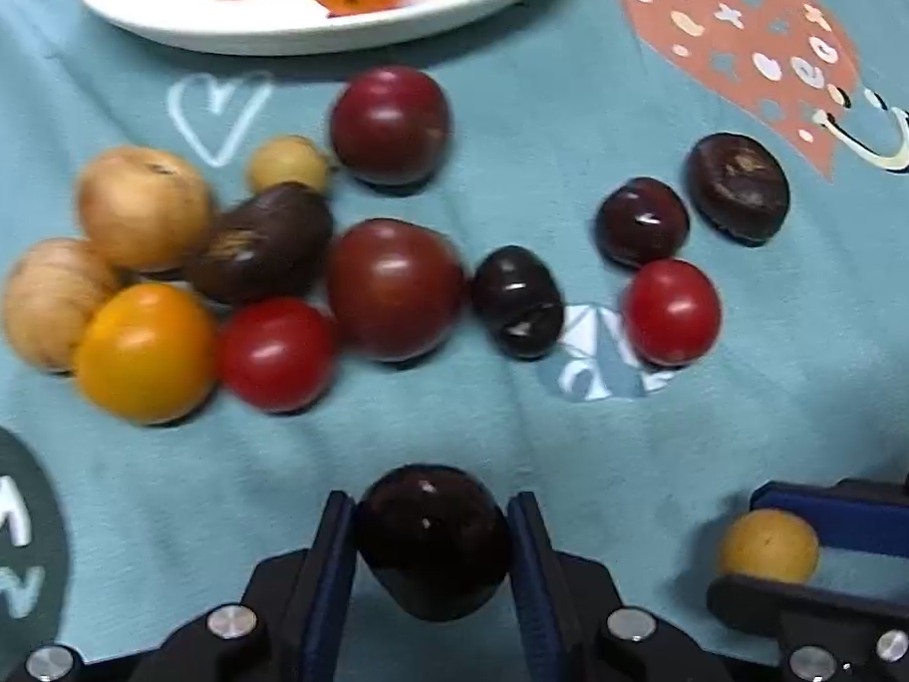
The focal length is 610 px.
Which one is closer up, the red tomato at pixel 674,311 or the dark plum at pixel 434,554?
dark plum

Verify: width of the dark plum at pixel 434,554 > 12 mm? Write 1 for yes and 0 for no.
1

